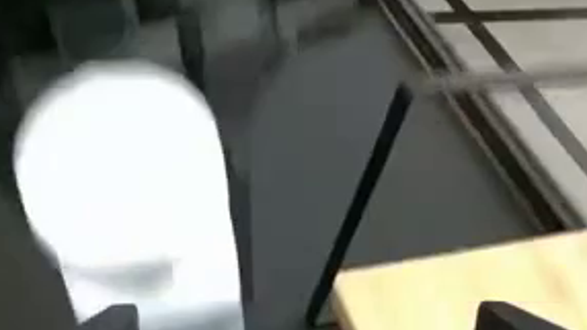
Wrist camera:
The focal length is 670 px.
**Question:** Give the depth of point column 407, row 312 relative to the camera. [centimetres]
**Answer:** Approximately 35.8 centimetres.

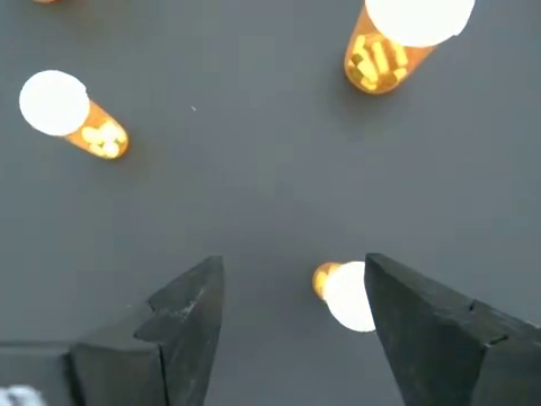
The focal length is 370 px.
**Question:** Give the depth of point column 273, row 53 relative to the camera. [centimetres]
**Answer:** Approximately 22.1 centimetres.

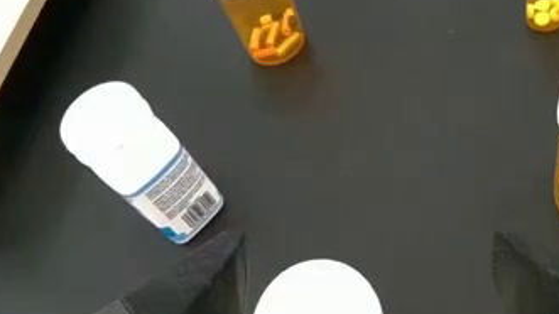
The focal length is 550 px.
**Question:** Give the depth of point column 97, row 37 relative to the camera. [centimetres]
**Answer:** Approximately 42.9 centimetres.

